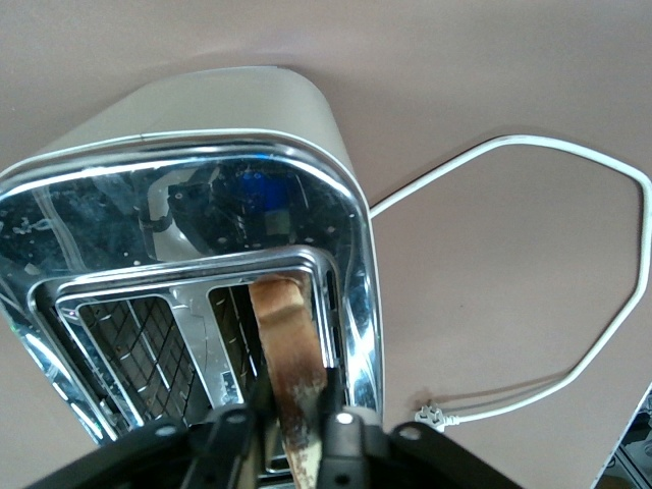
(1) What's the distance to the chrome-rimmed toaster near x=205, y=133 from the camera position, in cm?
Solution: I'd estimate 13.2 centimeters.
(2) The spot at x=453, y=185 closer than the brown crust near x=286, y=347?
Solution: no
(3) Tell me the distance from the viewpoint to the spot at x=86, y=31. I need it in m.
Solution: It's roughly 0.255 meters from the lens.
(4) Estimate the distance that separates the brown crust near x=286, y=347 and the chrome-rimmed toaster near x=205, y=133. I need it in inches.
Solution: roughly 3.1 inches
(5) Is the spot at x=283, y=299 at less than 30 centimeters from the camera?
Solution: yes
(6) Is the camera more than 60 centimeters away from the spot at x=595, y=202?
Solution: no
